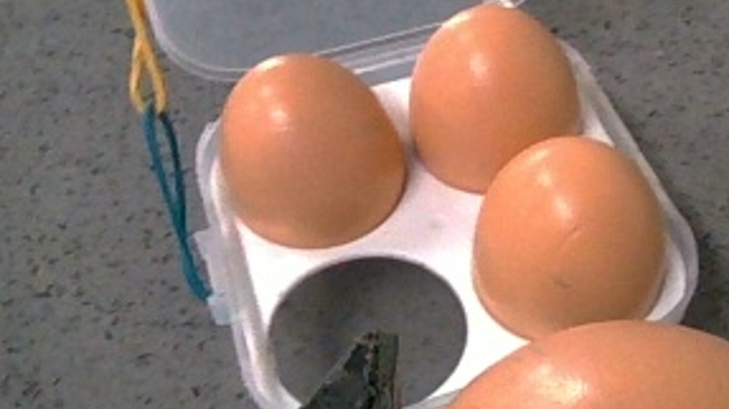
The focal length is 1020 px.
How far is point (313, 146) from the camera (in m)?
0.23
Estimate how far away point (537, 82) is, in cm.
24.3
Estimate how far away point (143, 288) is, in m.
0.26
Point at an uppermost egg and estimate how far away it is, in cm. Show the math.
Position in the image: (491, 87)
Opposite edges: (415, 137), (561, 45)
Apparent span = √((561 − 415)² + (137 − 45)²) = 173 px
True span ≈ 4.2 cm
Distance from the camera = focal length × true span ÷ apparent span = 1020 × 4.2 ÷ 173 = 24.8 cm
